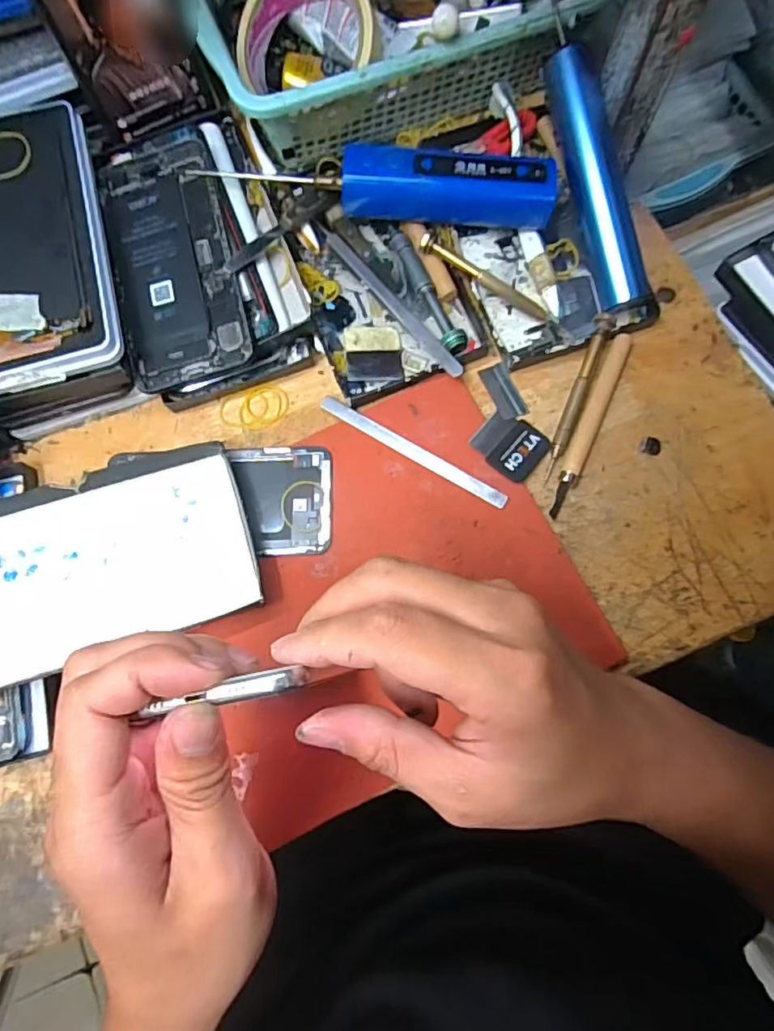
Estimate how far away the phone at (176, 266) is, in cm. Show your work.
Edges: (152, 146), (194, 379)
True span across the line of sight ≈ 15.0 cm
Apparent span = √((194 - 152)² + (379 - 146)²) = 237 px
Focal length ≈ 580 px
Depth = focal length × true span / apparent span = 580 × 15.0 / 237 = 36.7 cm
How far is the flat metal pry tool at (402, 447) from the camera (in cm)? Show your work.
Edges: (322, 401), (506, 504)
True span across the line of sight ≈ 13.1 cm
Apparent span = √((506 - 322)² + (504 - 401)²) = 211 px
Depth = focal length × true span / apparent span = 580 × 13.1 / 211 = 36.0 cm
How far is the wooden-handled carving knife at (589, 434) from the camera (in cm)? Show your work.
Edges: (627, 333), (551, 518)
True span across the line of sight ≈ 12.4 cm
Apparent span = √((627 - 551)² + (518 - 333)²) = 200 px
Depth = focal length × true span / apparent span = 580 × 12.4 / 200 = 36.0 cm
